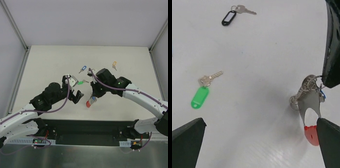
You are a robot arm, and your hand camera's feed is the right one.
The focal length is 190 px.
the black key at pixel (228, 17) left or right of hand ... Left
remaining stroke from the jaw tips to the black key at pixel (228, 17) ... 34.9 cm
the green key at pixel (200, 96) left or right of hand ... Left
